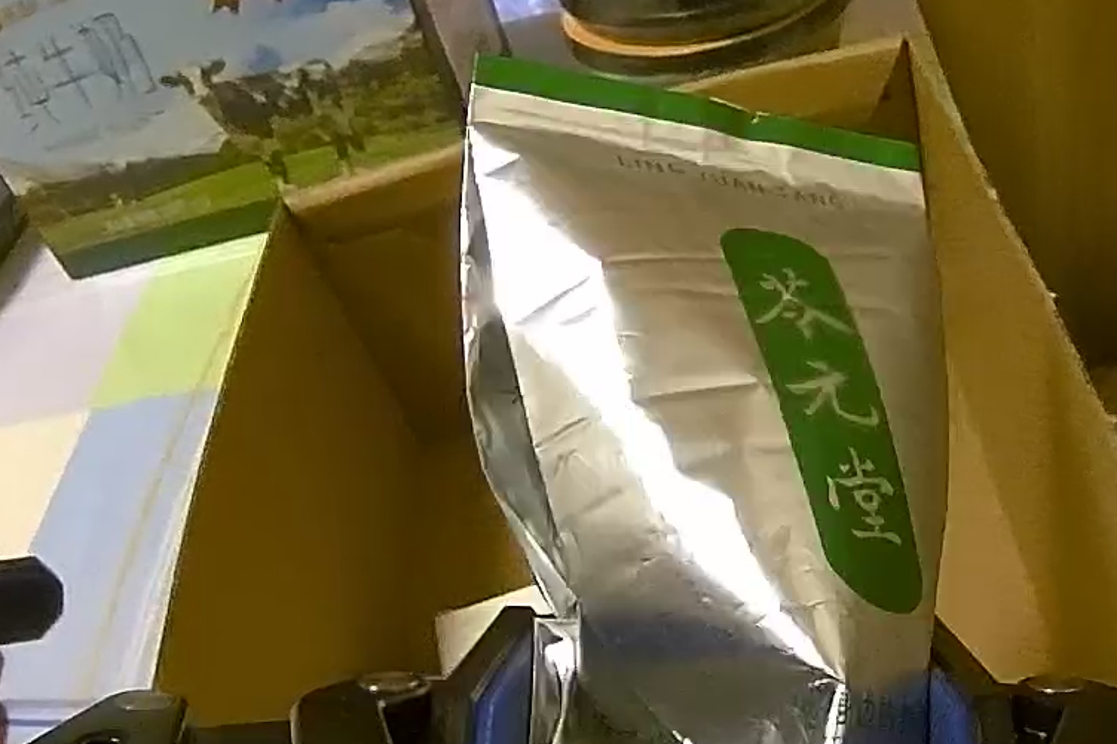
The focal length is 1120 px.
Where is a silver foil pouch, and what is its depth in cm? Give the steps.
Position in the image: (707, 412)
Endpoints: (501, 503), (943, 503)
Size in the image = 943 − 501 = 442 px
Actual size ≈ 5.1 cm
Distance = focal length × actual size ÷ size in the image = 1120 × 5.1 ÷ 442 = 12.9 cm
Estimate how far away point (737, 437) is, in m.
0.120
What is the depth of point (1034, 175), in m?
0.782
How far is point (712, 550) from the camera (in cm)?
11.4
